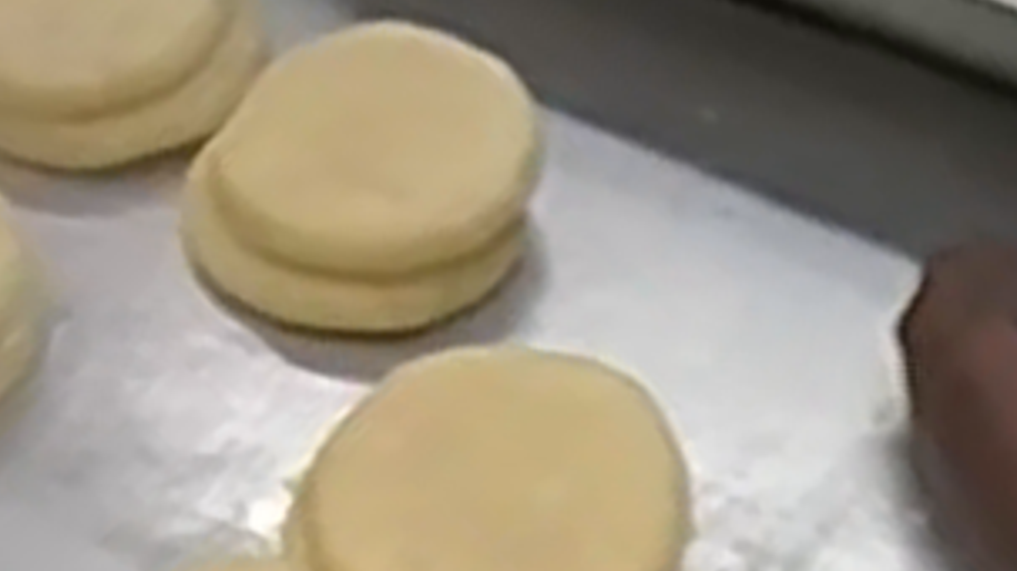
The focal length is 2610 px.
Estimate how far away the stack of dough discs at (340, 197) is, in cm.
50.9
